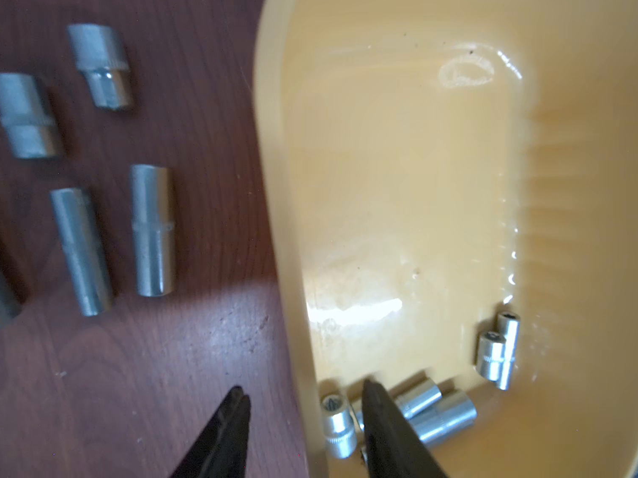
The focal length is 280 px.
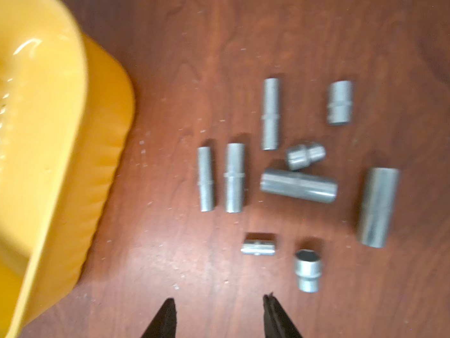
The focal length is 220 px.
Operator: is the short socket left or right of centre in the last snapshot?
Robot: right
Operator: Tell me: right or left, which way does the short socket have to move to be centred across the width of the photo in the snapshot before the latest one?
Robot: right
